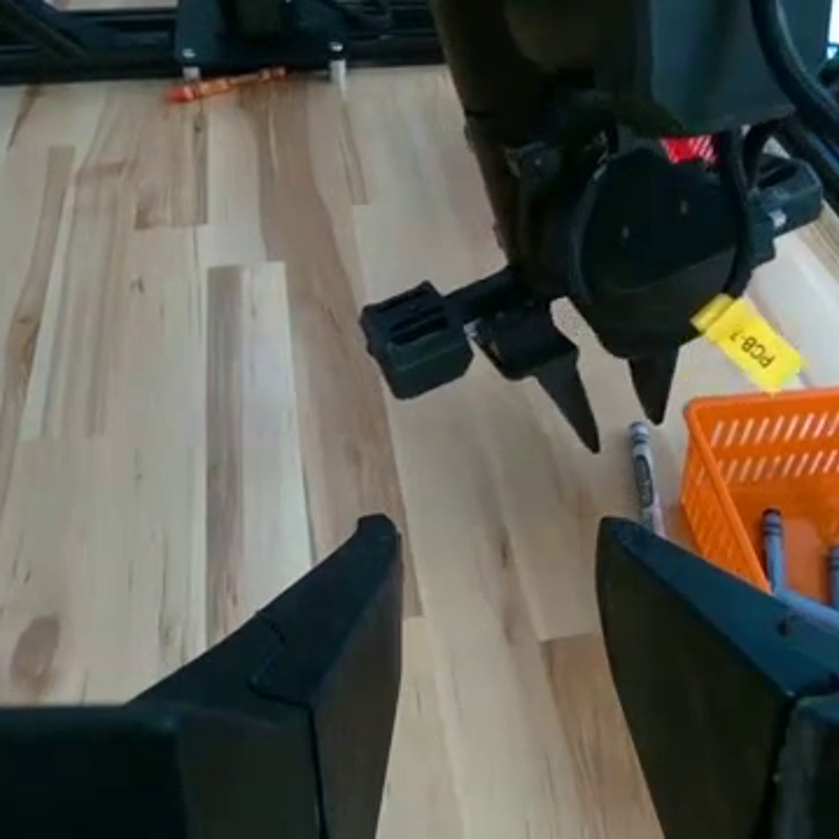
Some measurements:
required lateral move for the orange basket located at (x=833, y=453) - right
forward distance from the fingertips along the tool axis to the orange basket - 22.3 centimeters
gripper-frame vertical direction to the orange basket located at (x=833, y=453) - down
